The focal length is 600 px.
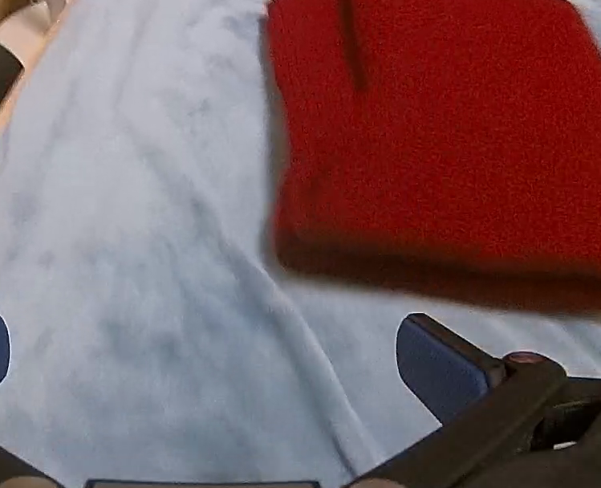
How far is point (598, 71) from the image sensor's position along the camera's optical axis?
0.415 metres

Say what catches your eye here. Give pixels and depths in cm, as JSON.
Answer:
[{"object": "light blue bed cover", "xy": [192, 87], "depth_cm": 43.5}, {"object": "red knitted garment", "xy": [453, 136], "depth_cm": 36.0}]

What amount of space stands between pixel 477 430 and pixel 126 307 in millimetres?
273

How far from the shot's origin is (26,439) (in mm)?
269

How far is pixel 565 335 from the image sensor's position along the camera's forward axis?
36.7 cm

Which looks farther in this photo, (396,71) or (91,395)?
(396,71)

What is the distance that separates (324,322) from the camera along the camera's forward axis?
1.116 feet

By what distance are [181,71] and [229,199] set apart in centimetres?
13.1

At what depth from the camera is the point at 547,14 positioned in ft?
1.451

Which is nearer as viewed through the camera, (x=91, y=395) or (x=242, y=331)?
(x=91, y=395)

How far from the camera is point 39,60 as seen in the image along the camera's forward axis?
0.437 metres

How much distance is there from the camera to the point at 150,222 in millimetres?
361

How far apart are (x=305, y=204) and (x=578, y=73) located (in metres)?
0.246

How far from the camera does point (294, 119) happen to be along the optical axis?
15.15 inches

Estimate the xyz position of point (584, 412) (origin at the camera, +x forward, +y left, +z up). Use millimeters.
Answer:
(92, -50, -30)

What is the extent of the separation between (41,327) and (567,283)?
322 mm

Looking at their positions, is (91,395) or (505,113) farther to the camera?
(505,113)

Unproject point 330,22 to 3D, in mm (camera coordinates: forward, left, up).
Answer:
(442, -26, 170)
